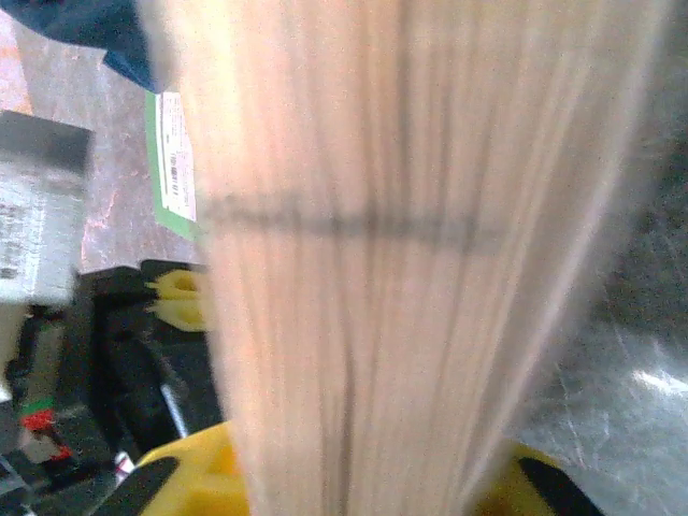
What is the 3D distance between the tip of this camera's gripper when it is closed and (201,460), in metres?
0.038

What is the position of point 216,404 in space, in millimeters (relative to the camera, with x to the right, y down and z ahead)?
(-48, 55, 152)

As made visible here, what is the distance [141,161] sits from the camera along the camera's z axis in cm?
29.8

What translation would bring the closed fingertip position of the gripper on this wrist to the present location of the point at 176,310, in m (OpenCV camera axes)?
(-0.062, -0.015, 0.057)

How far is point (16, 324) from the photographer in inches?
5.34

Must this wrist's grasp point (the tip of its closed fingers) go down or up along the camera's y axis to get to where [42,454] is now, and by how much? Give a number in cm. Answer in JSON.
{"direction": "down", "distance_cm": 1.9}

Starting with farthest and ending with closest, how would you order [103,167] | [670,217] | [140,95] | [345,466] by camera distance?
[103,167]
[140,95]
[670,217]
[345,466]

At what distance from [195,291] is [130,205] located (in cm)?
20.8

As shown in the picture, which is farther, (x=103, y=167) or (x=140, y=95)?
(x=103, y=167)

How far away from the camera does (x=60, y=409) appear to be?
109mm

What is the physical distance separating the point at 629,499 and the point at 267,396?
116mm

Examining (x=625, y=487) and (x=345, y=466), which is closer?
(x=345, y=466)

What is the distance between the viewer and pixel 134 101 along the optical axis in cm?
28.4

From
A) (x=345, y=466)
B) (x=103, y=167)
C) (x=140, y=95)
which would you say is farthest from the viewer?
(x=103, y=167)

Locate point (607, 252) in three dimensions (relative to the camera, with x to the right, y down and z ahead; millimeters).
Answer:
(66, -1, 106)

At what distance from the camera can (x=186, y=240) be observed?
274 mm

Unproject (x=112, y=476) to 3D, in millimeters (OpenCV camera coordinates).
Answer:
(-71, 66, 124)

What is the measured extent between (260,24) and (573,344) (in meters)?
0.112

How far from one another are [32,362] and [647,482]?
6.93 inches

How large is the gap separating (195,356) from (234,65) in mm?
112

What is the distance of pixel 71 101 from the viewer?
0.377m

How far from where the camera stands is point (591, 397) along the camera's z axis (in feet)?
0.381

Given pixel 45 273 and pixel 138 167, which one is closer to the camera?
pixel 45 273

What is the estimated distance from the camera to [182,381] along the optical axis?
0.141m

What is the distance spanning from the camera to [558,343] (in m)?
0.119

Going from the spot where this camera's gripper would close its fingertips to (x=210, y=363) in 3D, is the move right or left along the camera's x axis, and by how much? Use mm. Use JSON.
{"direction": "left", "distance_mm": 48}

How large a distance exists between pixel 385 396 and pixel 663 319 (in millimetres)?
84
